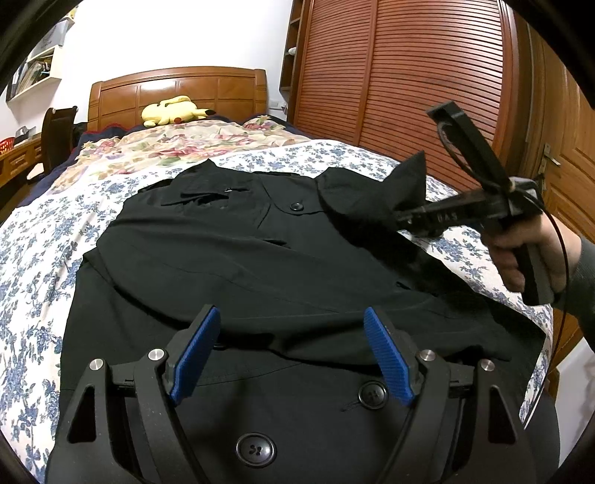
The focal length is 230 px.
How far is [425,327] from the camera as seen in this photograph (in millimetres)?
179

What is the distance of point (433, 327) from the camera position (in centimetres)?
17.9

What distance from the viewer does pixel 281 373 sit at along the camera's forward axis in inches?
5.93

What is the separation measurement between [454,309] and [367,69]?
3.794 feet

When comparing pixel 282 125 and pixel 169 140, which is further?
pixel 282 125

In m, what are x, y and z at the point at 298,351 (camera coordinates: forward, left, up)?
(0.164, -0.006, -0.074)

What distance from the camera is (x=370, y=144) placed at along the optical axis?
957 millimetres

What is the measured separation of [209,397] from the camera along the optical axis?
0.126m

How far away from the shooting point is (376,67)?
0.765 metres

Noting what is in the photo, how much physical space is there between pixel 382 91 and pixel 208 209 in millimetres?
966

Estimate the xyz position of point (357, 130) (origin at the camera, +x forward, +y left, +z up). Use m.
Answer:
(1.006, -0.332, 0.617)

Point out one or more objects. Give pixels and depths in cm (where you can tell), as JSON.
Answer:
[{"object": "black coat", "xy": [231, 268], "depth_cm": 24.1}, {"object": "blue-flowered bedspread", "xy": [33, 238]}, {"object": "sleeve", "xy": [372, 197]}, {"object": "headboard", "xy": [179, 87], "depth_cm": 120.6}]

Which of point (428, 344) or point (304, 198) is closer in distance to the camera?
point (428, 344)

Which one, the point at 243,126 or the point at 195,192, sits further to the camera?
the point at 243,126

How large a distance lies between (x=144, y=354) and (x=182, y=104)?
5.302 feet

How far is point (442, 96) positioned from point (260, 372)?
0.969 m

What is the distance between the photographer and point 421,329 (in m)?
0.176

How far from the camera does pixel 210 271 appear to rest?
23.3 centimetres
